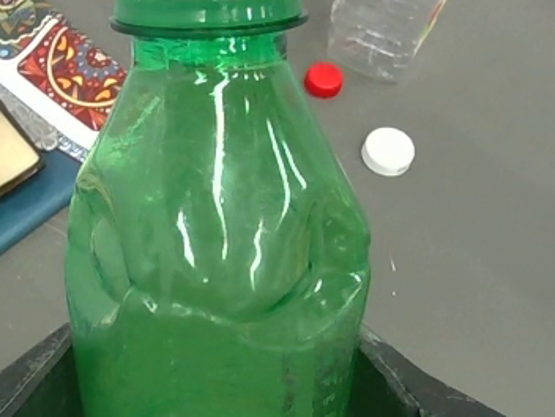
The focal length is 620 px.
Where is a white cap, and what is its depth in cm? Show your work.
Location: (387, 154)
Endpoints: (367, 140), (410, 162)
Span in pixels = sqrt((410 - 367)^2 + (162 - 140)^2) = 48 px
Physical span ≈ 3.9 cm
Distance from the camera = focal length * physical span / span in pixels = 620 * 3.9 / 48 = 50.4 cm
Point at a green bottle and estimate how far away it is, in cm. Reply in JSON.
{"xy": [219, 250], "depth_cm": 10.2}
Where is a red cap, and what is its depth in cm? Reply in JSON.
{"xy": [324, 79], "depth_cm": 52.0}
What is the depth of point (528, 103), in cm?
53.5
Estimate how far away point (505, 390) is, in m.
0.416
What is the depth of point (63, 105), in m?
0.501
